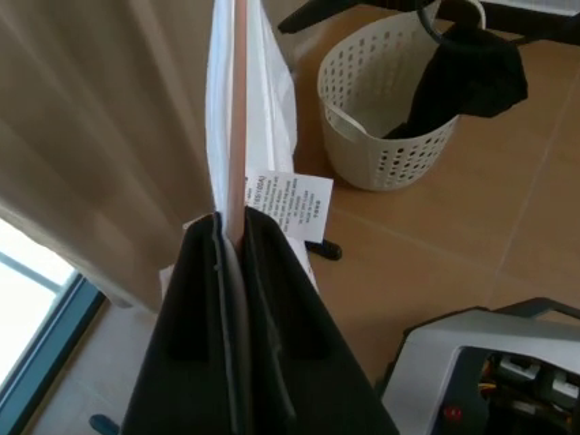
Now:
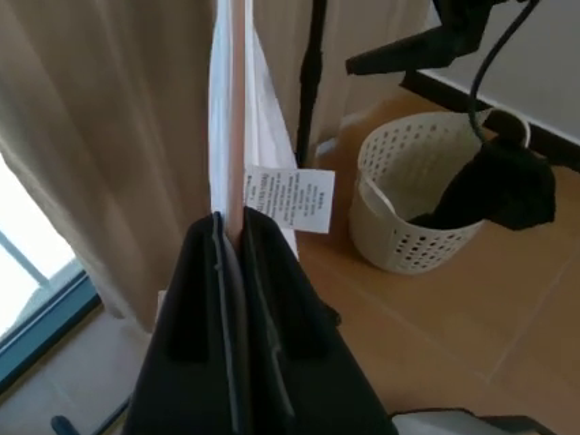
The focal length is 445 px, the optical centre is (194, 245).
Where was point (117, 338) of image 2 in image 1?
[131, 326]
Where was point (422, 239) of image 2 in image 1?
[401, 151]
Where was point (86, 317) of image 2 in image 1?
[97, 312]
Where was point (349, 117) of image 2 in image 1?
[301, 46]
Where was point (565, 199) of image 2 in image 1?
[535, 73]
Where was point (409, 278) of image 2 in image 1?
[398, 193]
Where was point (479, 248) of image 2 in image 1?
[462, 145]
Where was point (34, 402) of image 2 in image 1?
[70, 407]
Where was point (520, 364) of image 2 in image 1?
[525, 248]
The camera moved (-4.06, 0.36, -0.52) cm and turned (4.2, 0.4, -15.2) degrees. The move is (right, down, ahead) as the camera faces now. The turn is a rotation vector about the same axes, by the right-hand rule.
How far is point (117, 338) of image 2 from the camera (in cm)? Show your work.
Match in image 1: (131, 326)
Lens distortion: small
Without the rotation = (131, 326) rotated by (-4.2, -0.4, 15.2) degrees = (103, 340)
Shift in x = 103 − 117 = -14 px
Pixels from centre = 103 − 194 = -91 px
Depth = (focal length × move right − pixels from centre × move ahead) / shift = (445 × (-4.06) − (-91) × (-0.52)) / (-14) = (-1806.7 − 47.32) / (-14) = -1854.02 / (-14) = 132.4 cm
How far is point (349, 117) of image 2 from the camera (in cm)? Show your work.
Match in image 1: (301, 46)
Lens distortion: small
Without the rotation = (301, 46) rotated by (-4.2, -0.4, 15.2) degrees = (338, 117)
Shift in x = 338 − 349 = -11 px
Pixels from centre = 338 − 194 = 144 px
Depth = (focal length × move right − pixels from centre × move ahead) / shift = (445 × (-4.06) − 144 × (-0.52)) / (-11) = (-1806.7 − (-74.88)) / (-11) = -1731.82 / (-11) = 157.4 cm
